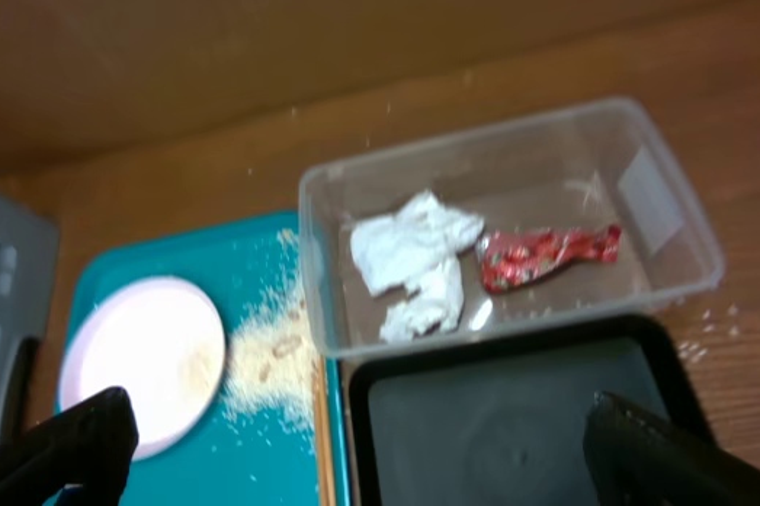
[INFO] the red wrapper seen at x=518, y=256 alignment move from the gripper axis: 14.9 cm right, 12.6 cm down
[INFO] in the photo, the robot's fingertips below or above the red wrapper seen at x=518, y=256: below
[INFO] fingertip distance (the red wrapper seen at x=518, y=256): 38.3 cm
